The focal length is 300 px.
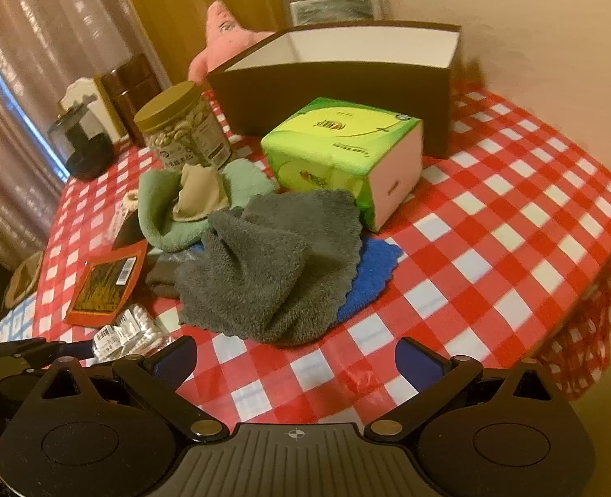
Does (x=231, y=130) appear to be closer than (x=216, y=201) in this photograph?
No

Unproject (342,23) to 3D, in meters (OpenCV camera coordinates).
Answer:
(0.071, -0.417, 0.453)

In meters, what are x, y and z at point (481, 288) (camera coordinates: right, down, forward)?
(0.148, 0.032, 0.227)

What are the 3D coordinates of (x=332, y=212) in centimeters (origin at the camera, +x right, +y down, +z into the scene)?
(2.5, -3.3, 28.0)

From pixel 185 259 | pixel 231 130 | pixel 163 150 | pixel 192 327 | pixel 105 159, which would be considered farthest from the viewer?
pixel 105 159

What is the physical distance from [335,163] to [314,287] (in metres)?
0.103

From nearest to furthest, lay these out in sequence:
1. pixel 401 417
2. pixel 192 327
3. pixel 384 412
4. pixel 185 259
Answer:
pixel 401 417 < pixel 384 412 < pixel 192 327 < pixel 185 259

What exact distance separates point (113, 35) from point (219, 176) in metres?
1.386

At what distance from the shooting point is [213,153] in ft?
1.232

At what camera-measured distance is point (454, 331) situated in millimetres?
212

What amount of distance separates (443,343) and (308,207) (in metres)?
0.173

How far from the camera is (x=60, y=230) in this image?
18.18 inches

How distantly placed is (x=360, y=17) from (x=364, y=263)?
0.590 meters

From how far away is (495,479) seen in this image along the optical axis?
3.5 centimetres

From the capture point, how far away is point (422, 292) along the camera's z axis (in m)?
0.240

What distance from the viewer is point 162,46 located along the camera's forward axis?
0.558 meters

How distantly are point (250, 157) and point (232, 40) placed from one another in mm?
316

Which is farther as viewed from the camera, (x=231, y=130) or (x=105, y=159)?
(x=105, y=159)

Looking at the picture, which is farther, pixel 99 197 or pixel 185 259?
pixel 99 197

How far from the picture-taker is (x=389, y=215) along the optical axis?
28.7 cm

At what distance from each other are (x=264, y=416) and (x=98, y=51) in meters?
1.659

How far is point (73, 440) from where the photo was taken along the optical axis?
0.127ft

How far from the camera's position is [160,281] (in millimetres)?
291
